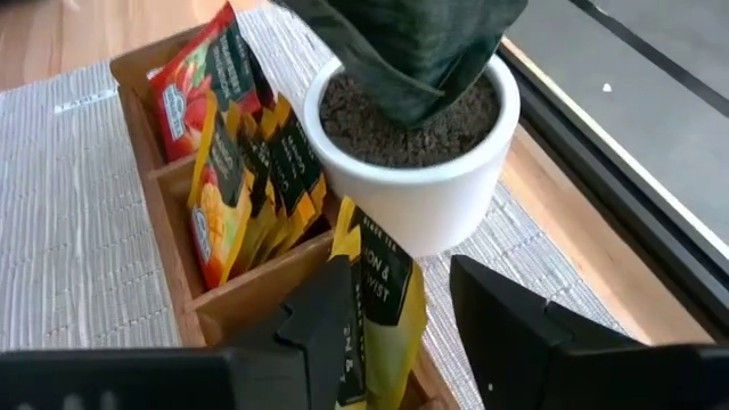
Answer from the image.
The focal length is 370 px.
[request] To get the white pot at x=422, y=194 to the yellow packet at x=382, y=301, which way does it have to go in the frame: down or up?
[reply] Down
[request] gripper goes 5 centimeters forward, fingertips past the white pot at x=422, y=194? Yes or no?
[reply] Yes
